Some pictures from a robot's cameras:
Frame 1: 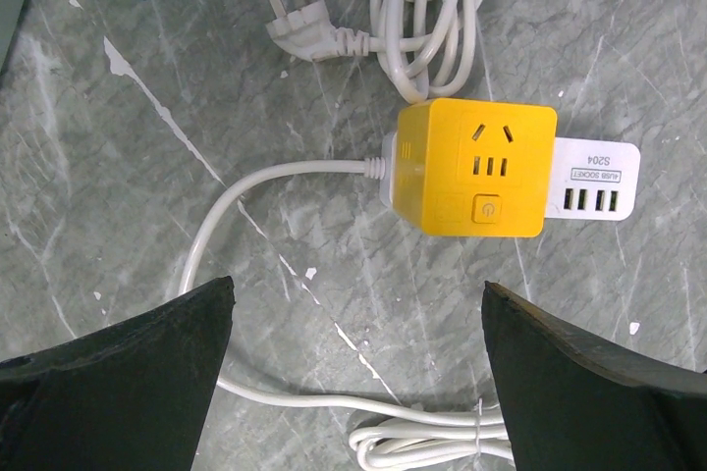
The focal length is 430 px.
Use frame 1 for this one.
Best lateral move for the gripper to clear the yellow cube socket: left.
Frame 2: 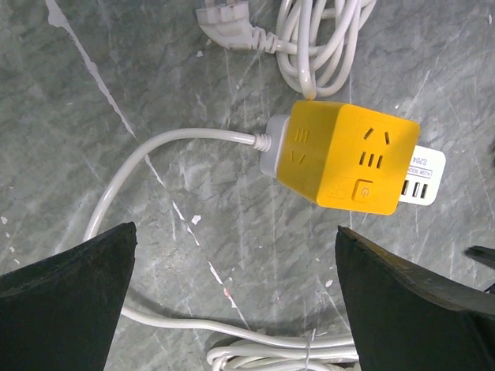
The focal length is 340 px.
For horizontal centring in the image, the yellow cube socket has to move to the left.
